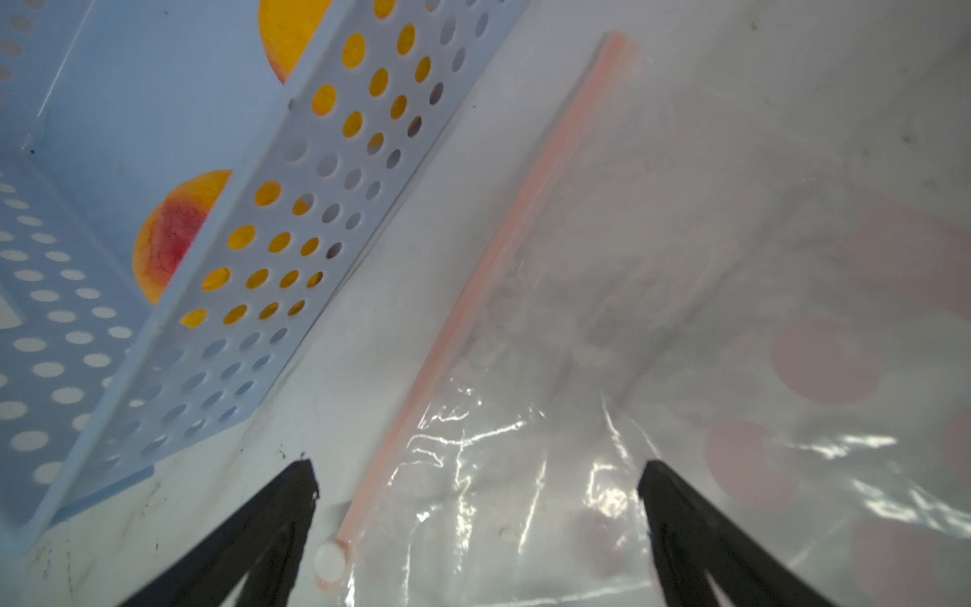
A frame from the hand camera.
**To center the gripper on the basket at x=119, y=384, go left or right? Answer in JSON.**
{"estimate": "left"}

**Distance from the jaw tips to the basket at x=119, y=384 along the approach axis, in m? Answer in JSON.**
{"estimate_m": 0.008}

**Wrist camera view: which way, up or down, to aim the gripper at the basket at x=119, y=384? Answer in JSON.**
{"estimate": "up"}

